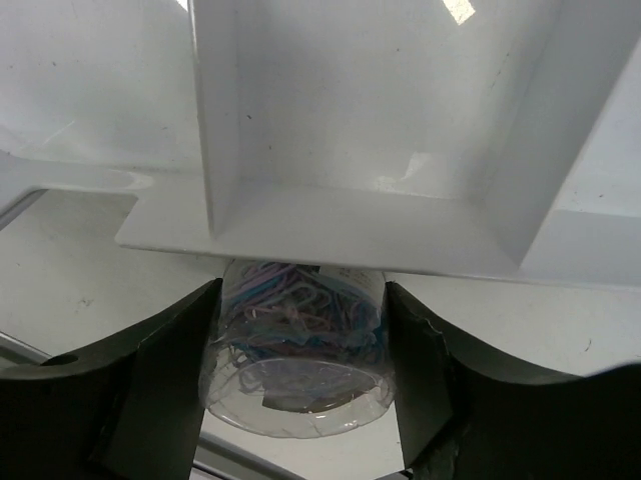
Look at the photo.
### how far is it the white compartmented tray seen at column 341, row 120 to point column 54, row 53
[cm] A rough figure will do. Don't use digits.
Eight centimetres.

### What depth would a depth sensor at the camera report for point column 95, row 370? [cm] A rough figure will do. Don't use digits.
Seven centimetres.

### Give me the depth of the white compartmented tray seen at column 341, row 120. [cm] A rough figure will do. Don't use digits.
Eleven centimetres.

